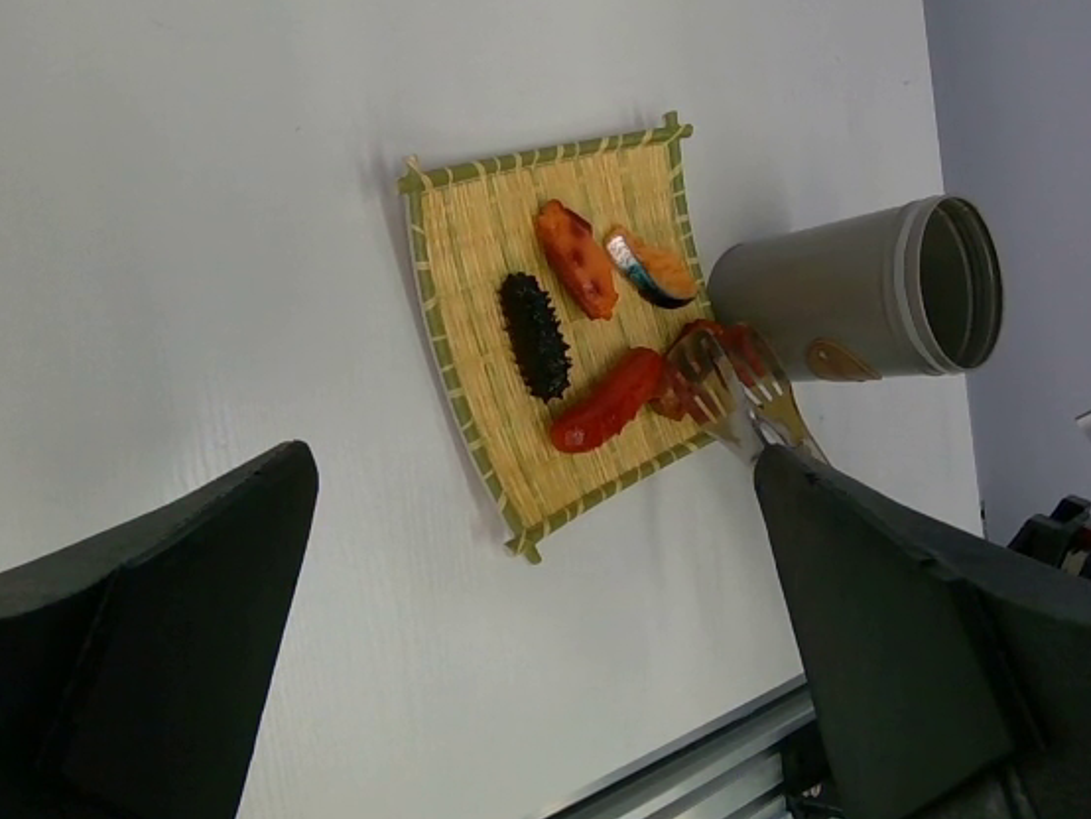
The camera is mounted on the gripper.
From the lens, the food at (579, 262) is about forty-five centimetres away.
In real life, the food at (579, 262) is about eight centimetres long.
